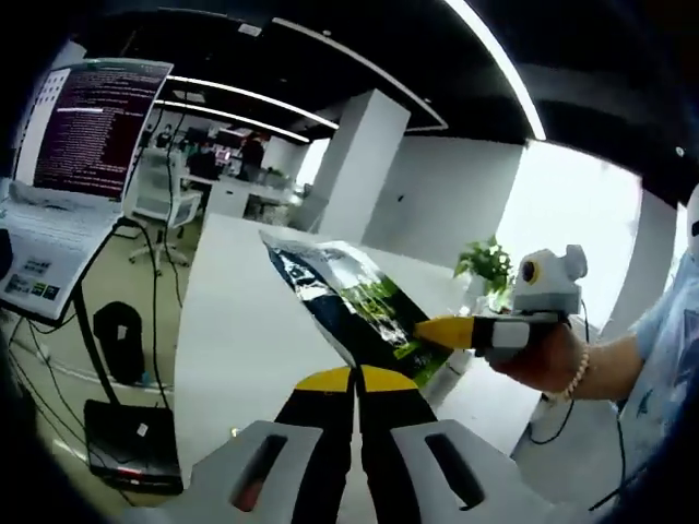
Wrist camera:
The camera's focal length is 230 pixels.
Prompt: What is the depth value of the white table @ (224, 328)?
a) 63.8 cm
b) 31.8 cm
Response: b) 31.8 cm

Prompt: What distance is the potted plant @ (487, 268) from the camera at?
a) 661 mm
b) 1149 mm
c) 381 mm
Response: b) 1149 mm

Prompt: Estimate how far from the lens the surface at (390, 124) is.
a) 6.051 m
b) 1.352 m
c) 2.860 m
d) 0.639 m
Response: c) 2.860 m

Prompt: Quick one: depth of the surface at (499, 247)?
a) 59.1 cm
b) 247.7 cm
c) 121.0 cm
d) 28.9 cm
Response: c) 121.0 cm

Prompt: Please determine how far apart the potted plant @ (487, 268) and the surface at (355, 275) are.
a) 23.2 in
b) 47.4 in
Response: b) 47.4 in

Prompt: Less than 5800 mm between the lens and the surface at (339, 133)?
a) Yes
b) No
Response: a) Yes

